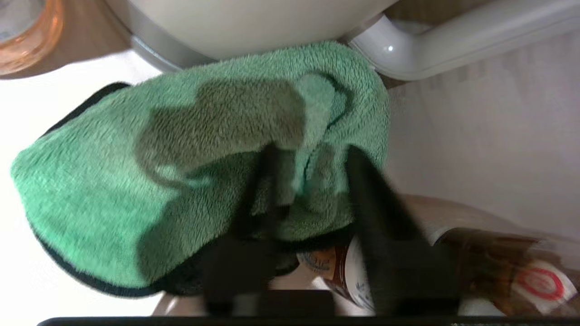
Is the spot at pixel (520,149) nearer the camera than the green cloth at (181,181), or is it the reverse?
green cloth at (181,181)

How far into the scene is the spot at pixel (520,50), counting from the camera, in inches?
5.3

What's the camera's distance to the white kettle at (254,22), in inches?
4.5

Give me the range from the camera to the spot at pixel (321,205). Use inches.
6.0

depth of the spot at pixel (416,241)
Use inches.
3.1

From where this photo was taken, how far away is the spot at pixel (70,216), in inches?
5.1

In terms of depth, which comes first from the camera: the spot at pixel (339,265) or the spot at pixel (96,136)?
spot at pixel (96,136)

